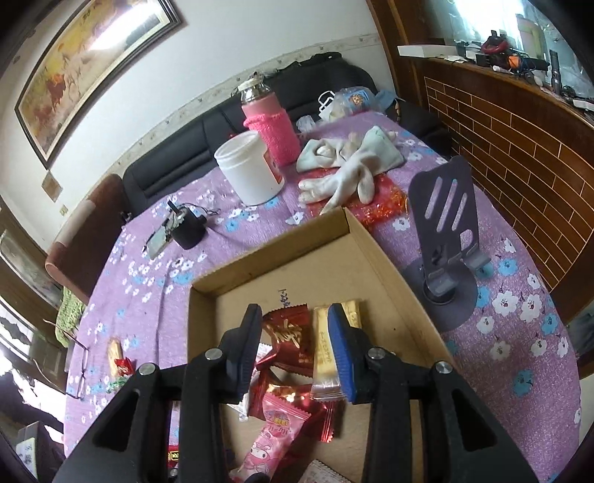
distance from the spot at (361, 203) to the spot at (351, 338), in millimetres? Roughly 221 millimetres.
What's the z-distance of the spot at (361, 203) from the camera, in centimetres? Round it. Roughly 28 centimetres.
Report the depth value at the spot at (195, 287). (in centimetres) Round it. Roughly 26 centimetres.
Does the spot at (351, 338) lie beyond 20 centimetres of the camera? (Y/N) N.
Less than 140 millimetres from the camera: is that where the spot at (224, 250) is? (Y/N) N.
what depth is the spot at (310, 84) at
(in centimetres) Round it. Roughly 109 centimetres.
